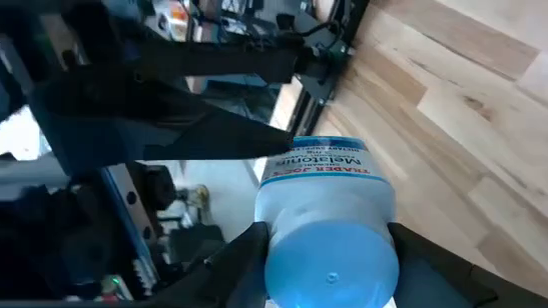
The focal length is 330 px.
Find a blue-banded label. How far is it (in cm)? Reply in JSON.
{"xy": [327, 163], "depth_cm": 11.7}
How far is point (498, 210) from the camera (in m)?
0.39
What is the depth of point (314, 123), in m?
0.70
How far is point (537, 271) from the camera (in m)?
0.35
